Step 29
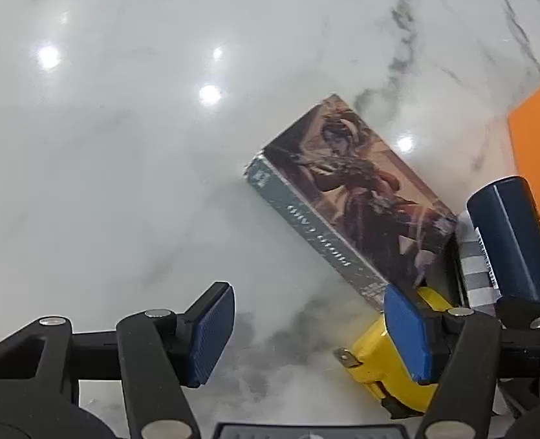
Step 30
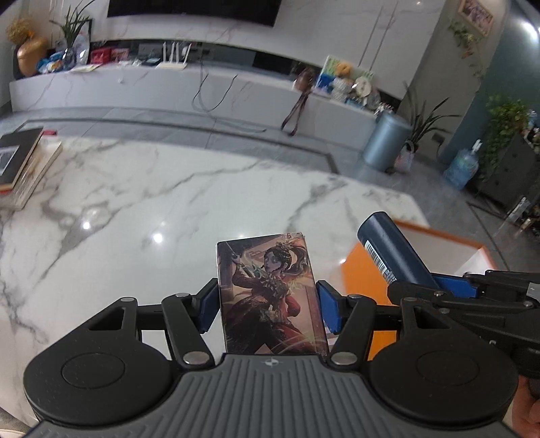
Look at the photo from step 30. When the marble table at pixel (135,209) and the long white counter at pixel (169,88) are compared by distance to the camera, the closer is the marble table.
